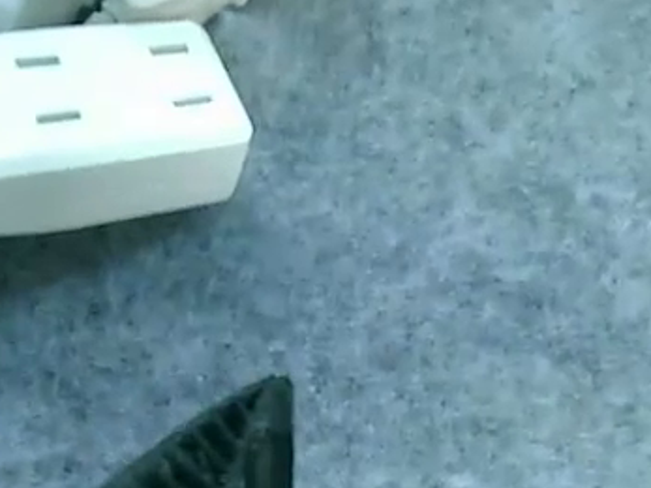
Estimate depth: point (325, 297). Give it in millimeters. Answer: The depth is 163 mm.
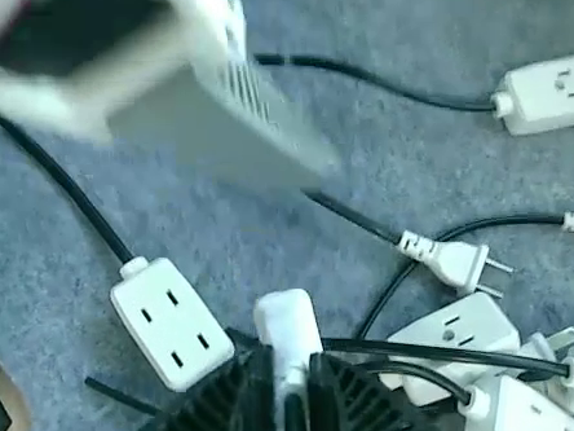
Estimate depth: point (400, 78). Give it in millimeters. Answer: The depth is 302 mm.
